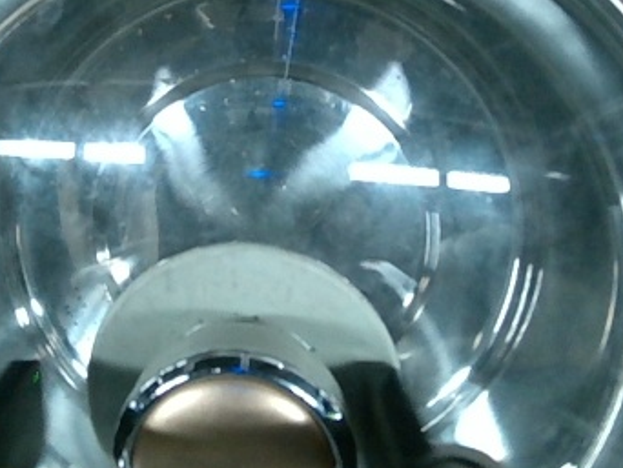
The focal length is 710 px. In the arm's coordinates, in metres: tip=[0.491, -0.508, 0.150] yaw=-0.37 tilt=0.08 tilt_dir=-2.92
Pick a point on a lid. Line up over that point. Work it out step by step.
Lid: at (261, 142)
Spot straight below the gripper: (203, 416)
Error right in the image ≈ 0.013 m
Error up in the image ≈ 0.060 m
Image right, in the arm's axes = (cos(yaw), sin(yaw)) = (cos(-0.37), sin(-0.37)) = (0.932, -0.362)
Image up, in the arm's axes = (-sin(yaw), cos(yaw)) = (0.362, 0.932)
Move = error right * image right + error up * image up = 0.013 * (0.932, -0.362) + 0.060 * (0.362, 0.932) = (0.034, 0.051) m
Target = tip + move = (0.491, -0.508) + (0.034, 0.051) = (0.525, -0.457) m
Distance to move = sqrt(0.034^2 + 0.051^2) = 0.061 m
Lined up already (within 0.02 m)? 0.061 >= 0.02, so no
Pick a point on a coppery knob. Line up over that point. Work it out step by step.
Coppery knob: at (234, 465)
Spot straight below the gripper: (203, 416)
Error right in the image ≈ 0.011 m
Error up in the image ≈ 0.011 m (measured parallel to the ground, though from here the point appears below the landing spot)
Image right, in the arm's axes = (cos(yaw), sin(yaw)) = (cos(-0.37), sin(-0.37)) = (0.932, -0.362)
Image up, in the arm's axes = (-sin(yaw), cos(yaw)) = (0.362, 0.932)
Move = error right * image right + error up * image up = 0.011 * (0.932, -0.362) + 0.011 * (0.362, 0.932) = (0.014, 0.006) m
Target = tip + move = (0.491, -0.508) + (0.014, 0.006) = (0.505, -0.502) m
Distance to move = sqrt(0.014^2 + 0.006^2) = 0.015 m
Lined up already (within 0.02 m)? 0.015 < 0.02, so yes
